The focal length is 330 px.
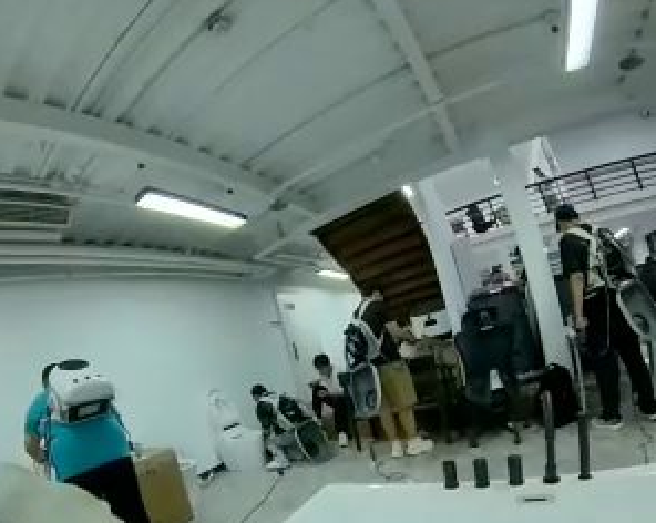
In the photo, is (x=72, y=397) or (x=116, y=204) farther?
(x=116, y=204)

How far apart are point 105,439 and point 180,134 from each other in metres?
2.101

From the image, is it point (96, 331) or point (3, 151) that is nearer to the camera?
point (3, 151)

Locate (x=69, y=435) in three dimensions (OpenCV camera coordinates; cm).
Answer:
(-134.7, 81.0, 125.7)

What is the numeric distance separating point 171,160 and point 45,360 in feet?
6.507

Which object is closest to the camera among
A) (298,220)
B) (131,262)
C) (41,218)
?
(41,218)

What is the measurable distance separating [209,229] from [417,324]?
9.151 feet

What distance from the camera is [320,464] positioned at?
2829mm

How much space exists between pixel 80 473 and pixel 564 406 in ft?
11.911

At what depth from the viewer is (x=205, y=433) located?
3199 millimetres

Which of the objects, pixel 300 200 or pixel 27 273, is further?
pixel 300 200

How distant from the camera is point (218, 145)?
2632 mm

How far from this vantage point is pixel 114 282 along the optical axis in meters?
3.133

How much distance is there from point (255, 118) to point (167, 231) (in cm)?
174.1

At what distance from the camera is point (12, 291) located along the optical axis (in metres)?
2.221

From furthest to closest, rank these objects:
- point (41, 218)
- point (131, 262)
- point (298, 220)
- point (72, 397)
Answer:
point (298, 220) → point (131, 262) → point (41, 218) → point (72, 397)

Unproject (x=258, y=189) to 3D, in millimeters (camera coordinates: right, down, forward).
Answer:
(-614, -670, 3135)

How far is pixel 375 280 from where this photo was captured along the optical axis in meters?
5.036

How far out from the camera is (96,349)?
2.645m

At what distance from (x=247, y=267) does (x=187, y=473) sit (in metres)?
2.752

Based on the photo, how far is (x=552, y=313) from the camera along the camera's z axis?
2.867 m

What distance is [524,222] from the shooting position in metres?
3.128

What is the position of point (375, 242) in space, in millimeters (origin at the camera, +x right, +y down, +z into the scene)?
(633, -260, 4684)
